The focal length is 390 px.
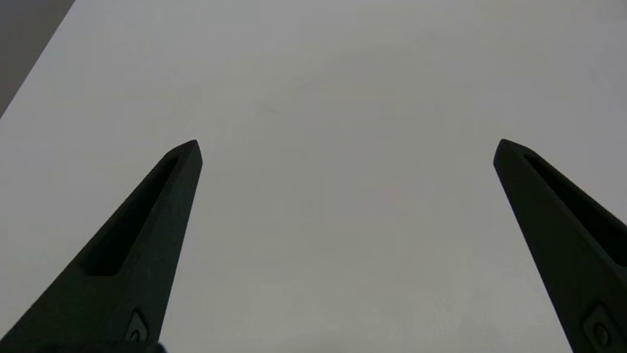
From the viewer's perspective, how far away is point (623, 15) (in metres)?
0.321

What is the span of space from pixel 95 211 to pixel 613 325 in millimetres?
291

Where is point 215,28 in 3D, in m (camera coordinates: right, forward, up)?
(-0.102, 0.406, 0.154)

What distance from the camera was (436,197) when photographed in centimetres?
24.0

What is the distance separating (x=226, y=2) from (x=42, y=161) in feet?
0.824

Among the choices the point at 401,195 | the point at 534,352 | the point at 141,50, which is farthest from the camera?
the point at 141,50

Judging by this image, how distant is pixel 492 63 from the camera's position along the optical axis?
1.010 ft

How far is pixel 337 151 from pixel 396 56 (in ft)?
0.380

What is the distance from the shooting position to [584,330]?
0.080 metres

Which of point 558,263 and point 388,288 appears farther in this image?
point 388,288

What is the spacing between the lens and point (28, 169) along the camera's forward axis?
1.028ft

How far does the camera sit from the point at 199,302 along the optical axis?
0.223 meters

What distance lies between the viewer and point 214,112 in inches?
12.66

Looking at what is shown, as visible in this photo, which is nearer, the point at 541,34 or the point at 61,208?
the point at 61,208

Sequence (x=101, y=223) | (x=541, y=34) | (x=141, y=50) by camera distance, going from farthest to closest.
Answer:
1. (x=141, y=50)
2. (x=541, y=34)
3. (x=101, y=223)

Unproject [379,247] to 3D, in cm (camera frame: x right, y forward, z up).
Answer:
(3.8, 22.6, -4.1)

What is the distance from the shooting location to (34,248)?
0.264m

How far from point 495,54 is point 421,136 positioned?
11.2 cm

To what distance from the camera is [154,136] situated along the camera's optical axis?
31.4cm

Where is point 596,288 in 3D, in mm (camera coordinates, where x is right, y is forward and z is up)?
(56, 76, -22)

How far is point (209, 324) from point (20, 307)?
4.75 inches

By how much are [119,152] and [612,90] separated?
1.218 ft

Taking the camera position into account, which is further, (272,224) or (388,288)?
(272,224)
